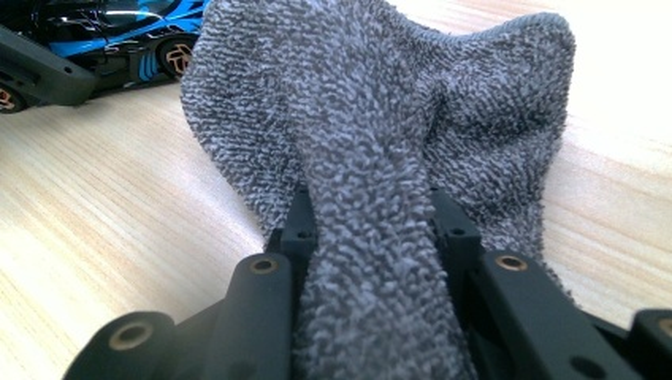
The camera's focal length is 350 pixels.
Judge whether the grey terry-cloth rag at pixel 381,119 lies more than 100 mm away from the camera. no
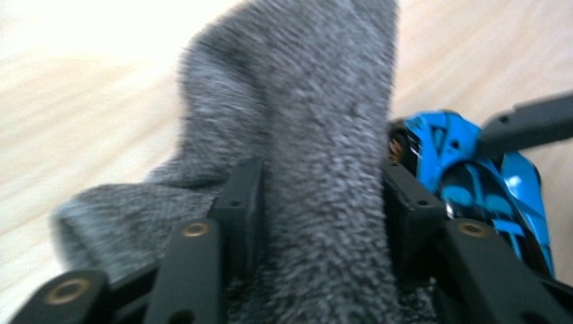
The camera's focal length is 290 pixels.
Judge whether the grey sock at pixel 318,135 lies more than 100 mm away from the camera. no
